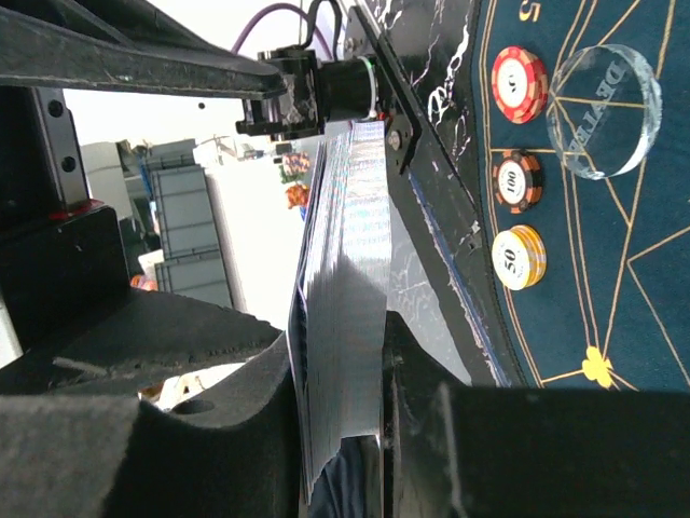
Operator: Work out how far the point at (243, 264) is from the camera's viewpoint.
[A] 2180.9 centimeters [B] 1001.1 centimeters [C] 459.6 centimeters [D] 211.0 centimeters
Robot: D
Operator: For this image, determine the depth of the point at (95, 225).
[A] 9.8 centimeters [B] 18.7 centimeters [C] 35.9 centimeters [D] 68.8 centimeters
Robot: B
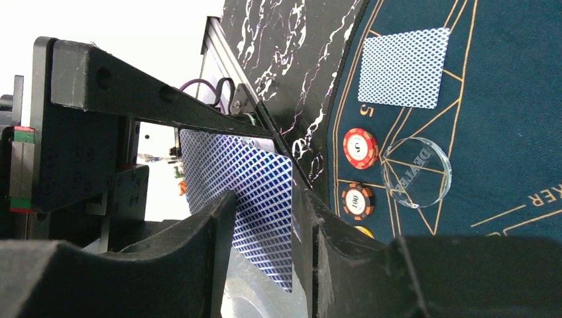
Operator: Work out how far the point at (340, 115) is from the camera's viewpoint.
[A] 15.2 centimeters [B] 22.4 centimeters [C] 33.0 centimeters
Robot: C
Operator: For this image, determine the depth of the point at (270, 28).
[A] 27.6 centimeters [B] 10.4 centimeters [C] 16.9 centimeters [D] 44.8 centimeters
Robot: D
